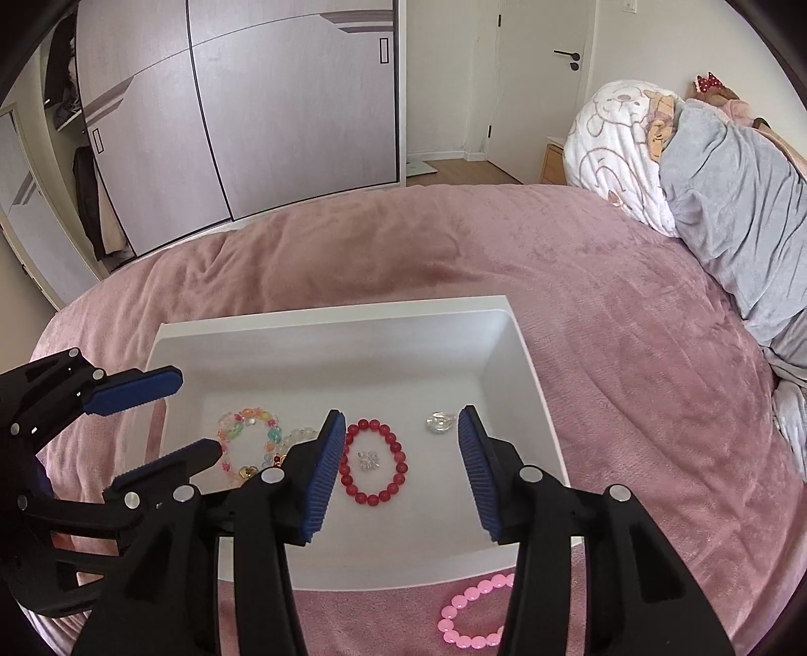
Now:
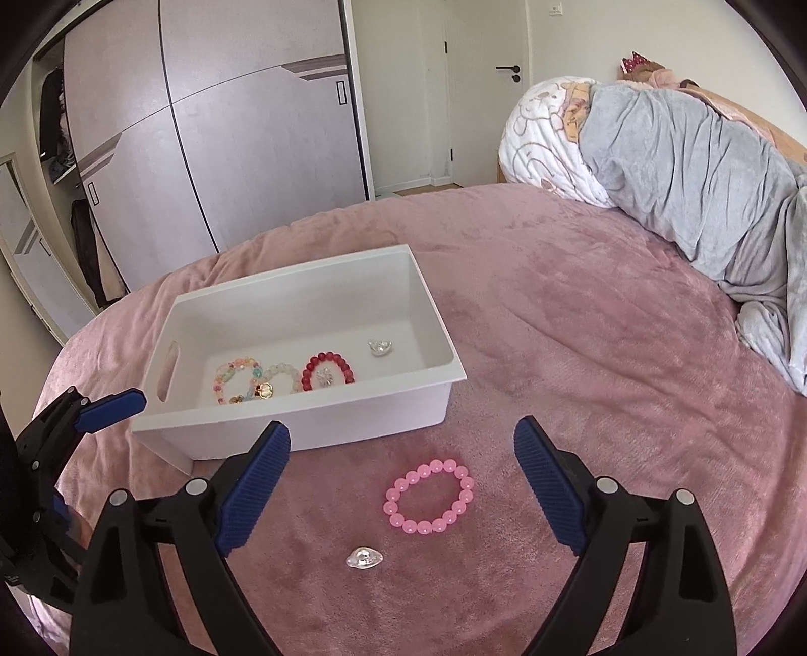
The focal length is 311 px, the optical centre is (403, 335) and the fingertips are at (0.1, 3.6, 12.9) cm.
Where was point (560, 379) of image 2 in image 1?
[629, 471]
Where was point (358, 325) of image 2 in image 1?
[413, 383]
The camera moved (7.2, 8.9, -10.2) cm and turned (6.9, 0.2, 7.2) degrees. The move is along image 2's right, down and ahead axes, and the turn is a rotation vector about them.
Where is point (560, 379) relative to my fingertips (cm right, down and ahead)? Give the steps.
Match in image 1: (629, 471)
Lens distortion: too large to triangulate
Estimated depth ≈ 31.8 cm
Right of the camera ≈ 17.8 cm
Down from the camera ≈ 5.0 cm
From the fingertips = (right, down, depth) - fingertips = (17.8, 5.0, 31.8) - (0.1, 3.6, 12.9) = (17.7, 1.4, 18.9) cm
Would closing now pinch that exact spot? no
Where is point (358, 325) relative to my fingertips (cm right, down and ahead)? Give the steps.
Match in image 1: (413, 383)
Lens distortion: small
With the camera's turn undone = (413, 383) rotated by (-6.9, -0.2, -7.2) degrees = (421, 421)
Parallax in y = 421 - 325 = 96 px
Pixels from centre = 421 - 335 = 86 px
Depth = (focal length × move down - pixels from centre × move ahead) / parallax = (311 × 8.9 - 86 × (-10.2)) / 96 = (2767.9 - (-877.2)) / 96 = 3645.1 / 96 = 38.0 cm
Right of the camera = (x - centre x) × depth / focal length = (358 - 403) × 38.0 / 311 = -5.5 cm
Down from the camera = (y - centre y) × depth / focal length = (325 - 335) × 38.0 / 311 = -1.2 cm
From the fingertips = (right, down, depth) - fingertips = (-5.5, -1.2, 38.0) - (0.1, 3.6, 12.9) = (-5.6, -4.8, 25.1) cm
Would closing now pinch that exact spot? no
